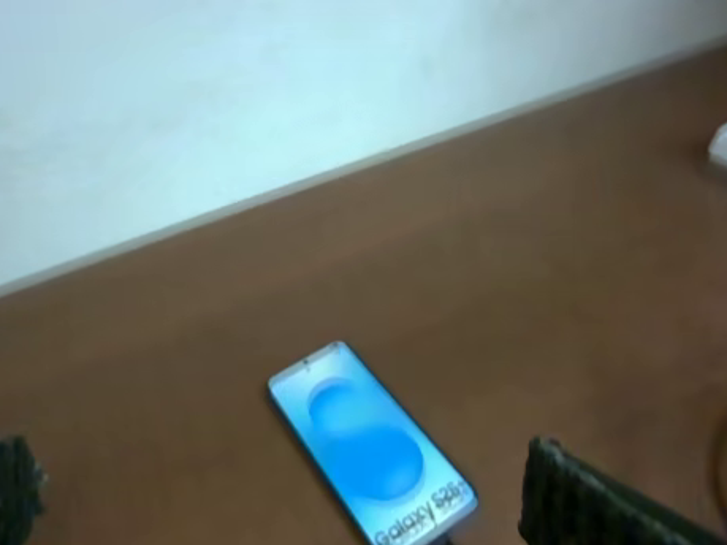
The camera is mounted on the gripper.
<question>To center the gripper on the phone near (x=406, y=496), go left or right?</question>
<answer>Right!</answer>
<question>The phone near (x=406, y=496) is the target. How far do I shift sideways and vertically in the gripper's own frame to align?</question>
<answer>Go 75 mm right and 193 mm down.</answer>
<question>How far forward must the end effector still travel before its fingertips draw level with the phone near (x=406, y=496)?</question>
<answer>About 164 mm, forward only.</answer>
